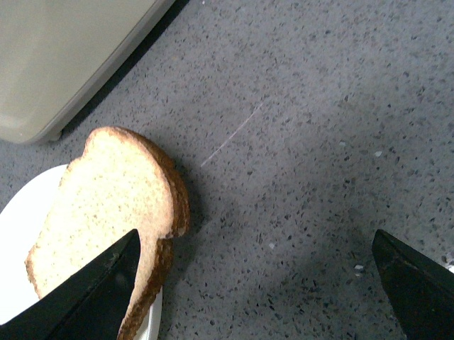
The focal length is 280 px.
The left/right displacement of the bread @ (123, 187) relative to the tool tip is six centimetres to the left.
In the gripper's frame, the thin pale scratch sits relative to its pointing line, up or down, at two centimetres up.
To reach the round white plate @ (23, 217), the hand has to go left.
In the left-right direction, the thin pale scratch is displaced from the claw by one centimetre to the right.
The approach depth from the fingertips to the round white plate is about ten centimetres.
